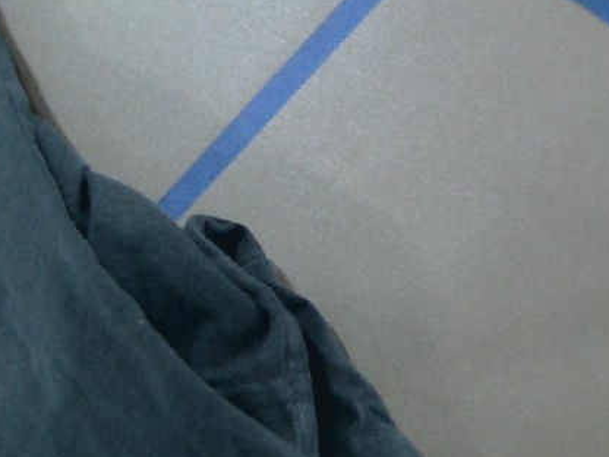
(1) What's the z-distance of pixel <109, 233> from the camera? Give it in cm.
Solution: Roughly 18.6 cm.
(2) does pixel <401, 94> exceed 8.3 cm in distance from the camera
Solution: Yes.
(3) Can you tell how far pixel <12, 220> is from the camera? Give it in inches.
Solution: That's 8.1 in.
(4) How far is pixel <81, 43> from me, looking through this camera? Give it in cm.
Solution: 25.0 cm.
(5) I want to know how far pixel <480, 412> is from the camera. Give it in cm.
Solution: About 17.5 cm from the camera.
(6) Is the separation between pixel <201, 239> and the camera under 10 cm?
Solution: No.
